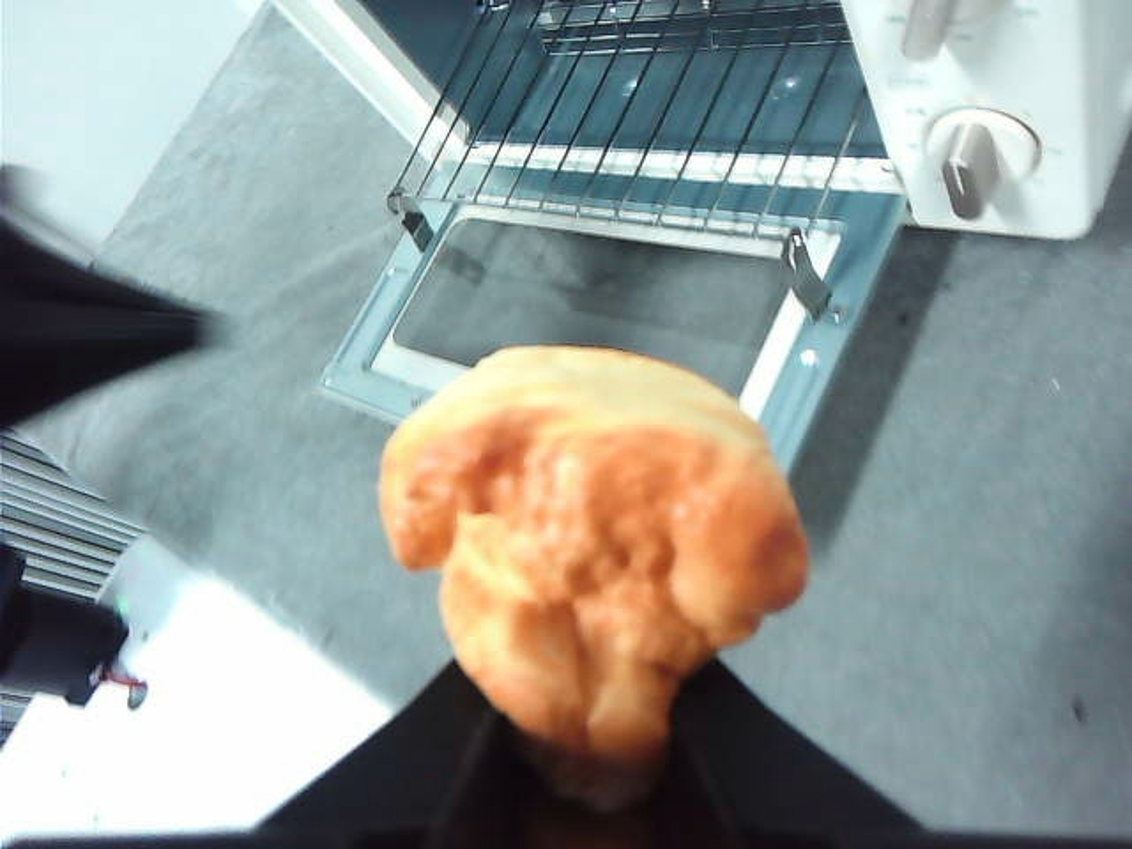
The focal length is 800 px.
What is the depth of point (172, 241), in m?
0.734
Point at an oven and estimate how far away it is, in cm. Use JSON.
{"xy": [1009, 124], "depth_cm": 25.9}
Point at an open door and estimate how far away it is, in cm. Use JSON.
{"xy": [602, 301], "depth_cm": 44.4}
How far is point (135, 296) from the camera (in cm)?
21.2
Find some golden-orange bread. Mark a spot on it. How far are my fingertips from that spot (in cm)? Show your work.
Where the fingertips would meet: at (586, 613), depth: about 12.3 cm
Golden-orange bread: at (593, 533), depth: about 7.8 cm
Ahead = object depth - fingertip depth = 7.8 - 12.3 = -4.5 cm
Right of the fingertips: about 0.0 cm
Down from the fingertips: about -1.9 cm
Distance = sqrt(ahead^2 + right^2 + down^2) = sqrt((-4.5)^2 + 0.0^2 + (-1.9)^2) = 4.9 cm
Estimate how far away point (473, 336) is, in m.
0.485
